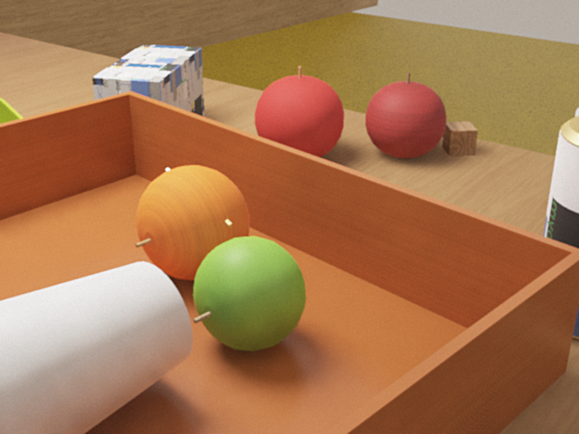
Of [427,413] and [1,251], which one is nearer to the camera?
[427,413]

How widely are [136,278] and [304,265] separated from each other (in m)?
0.175

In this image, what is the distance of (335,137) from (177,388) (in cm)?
33.3

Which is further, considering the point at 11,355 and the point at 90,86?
the point at 90,86

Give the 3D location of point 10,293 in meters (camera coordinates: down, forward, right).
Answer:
(0.049, 0.499, -0.179)

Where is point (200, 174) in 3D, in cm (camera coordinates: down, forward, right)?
(-2.7, 48.6, -5.6)

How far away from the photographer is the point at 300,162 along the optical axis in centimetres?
52.1

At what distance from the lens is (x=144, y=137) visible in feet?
2.122

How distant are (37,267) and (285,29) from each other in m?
4.637

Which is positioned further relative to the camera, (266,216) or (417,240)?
(266,216)

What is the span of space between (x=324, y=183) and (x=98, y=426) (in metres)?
0.213

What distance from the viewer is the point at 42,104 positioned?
86.1 centimetres

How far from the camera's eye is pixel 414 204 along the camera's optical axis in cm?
46.2

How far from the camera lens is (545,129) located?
3.282m

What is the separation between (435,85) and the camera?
12.689 ft

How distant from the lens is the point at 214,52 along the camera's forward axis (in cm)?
445.1

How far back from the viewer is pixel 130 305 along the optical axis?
36.4 centimetres
